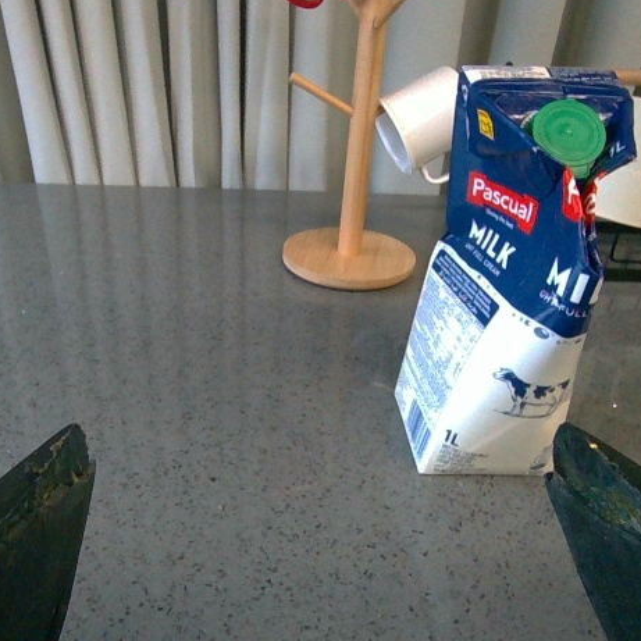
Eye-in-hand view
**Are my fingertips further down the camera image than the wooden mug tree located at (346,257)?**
yes

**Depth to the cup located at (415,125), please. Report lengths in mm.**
approx. 449 millimeters

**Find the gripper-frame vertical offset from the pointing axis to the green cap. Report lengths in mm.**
24 millimeters up

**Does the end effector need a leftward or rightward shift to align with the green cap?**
right

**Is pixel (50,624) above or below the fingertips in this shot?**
below

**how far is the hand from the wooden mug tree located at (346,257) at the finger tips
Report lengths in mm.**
approx. 437 millimeters

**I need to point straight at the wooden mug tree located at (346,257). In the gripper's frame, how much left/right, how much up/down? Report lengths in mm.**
73 millimeters to the right, 146 millimeters down

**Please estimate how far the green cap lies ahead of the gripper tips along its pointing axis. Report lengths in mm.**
approx. 150 millimeters

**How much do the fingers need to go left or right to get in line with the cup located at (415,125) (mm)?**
117 millimeters to the right

